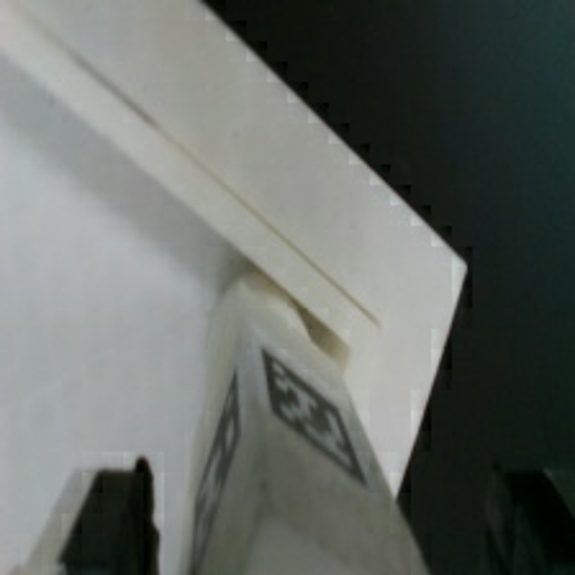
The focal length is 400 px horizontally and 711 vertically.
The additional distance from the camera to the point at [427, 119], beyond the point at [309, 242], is 3.0 cm.
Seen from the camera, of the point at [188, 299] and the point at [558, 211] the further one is the point at [558, 211].
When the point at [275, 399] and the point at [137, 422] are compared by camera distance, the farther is the point at [137, 422].
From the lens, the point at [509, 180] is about 14.9 cm away.
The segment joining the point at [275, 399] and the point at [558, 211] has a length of 13.7 cm.
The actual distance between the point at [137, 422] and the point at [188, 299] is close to 2.9 cm.
